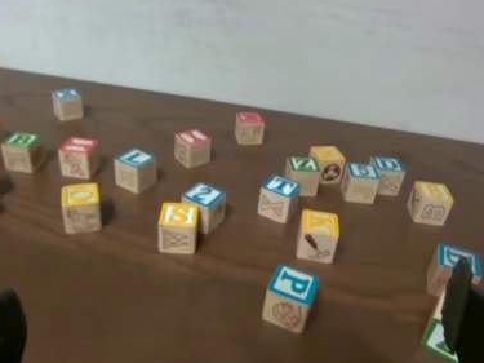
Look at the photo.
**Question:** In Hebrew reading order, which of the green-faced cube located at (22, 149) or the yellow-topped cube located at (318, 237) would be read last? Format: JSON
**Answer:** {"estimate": "the green-faced cube"}

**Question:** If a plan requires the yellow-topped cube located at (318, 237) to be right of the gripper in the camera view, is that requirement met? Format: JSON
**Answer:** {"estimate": "yes"}

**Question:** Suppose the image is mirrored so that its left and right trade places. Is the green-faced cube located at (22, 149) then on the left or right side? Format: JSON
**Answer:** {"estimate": "right"}

